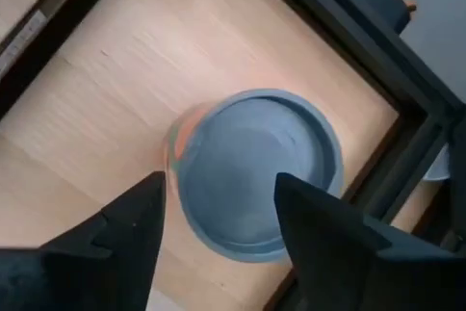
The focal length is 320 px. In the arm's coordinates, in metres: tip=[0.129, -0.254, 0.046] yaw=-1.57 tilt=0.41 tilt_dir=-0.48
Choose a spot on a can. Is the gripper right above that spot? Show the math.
Can: at (260, 168)
Going straight down, the gripper lands at: (218, 189)
Offset right in the image ≈ 0.016 m
Offset up in the image ≈ 0.008 m
Image right, in the arm's axes = (cos(yaw), sin(yaw)) = (cos(-1.57), sin(-1.57)) = (0.001, -1.000)
Image up, in the arm's axes = (-sin(yaw), cos(yaw)) = (1.000, 0.001)
Move = offset right · image right + offset up · image up = 0.016 · (0.001, -1.000) + 0.008 · (1.000, 0.001) = (0.008, -0.016) m
New position = tip + move = (0.129, -0.254) + (0.008, -0.016) = (0.137, -0.270) m
Distance to move = √(0.008² + (-0.016)²) = 0.018 m
Lined up (within 0.02 m)? 0.018 < 0.02, so yes
